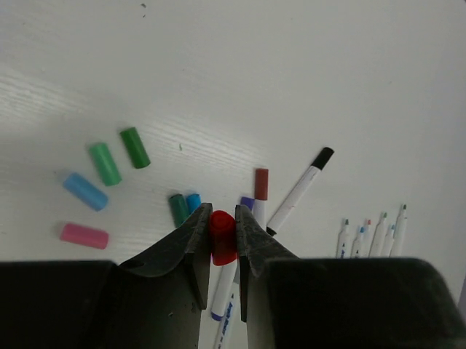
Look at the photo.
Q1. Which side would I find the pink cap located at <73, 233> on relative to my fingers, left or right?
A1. left

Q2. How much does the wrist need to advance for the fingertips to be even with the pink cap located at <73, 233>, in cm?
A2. 1.4

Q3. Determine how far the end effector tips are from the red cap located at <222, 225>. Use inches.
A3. 1.0

